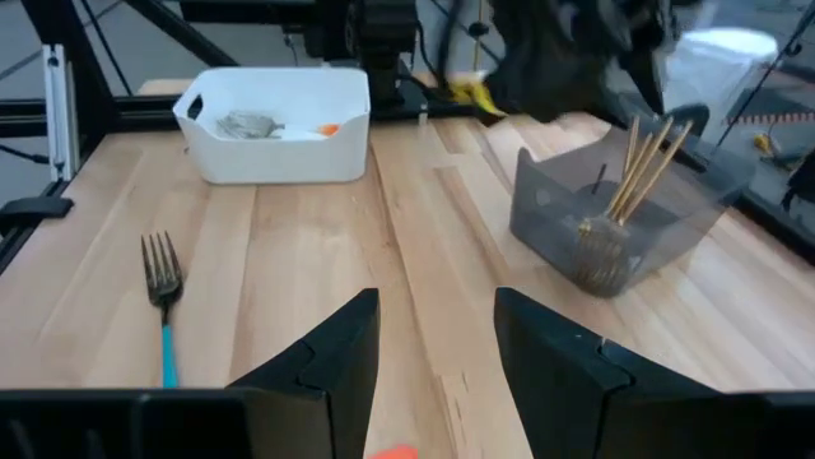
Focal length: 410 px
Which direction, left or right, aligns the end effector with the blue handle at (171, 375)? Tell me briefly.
My answer: left.

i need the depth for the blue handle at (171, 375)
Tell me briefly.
It's 10.7 in away.

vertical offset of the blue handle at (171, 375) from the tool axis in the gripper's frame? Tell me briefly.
Nudge it 5.1 in down.

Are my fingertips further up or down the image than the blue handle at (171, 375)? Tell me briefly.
The fingertips are further up in the image.

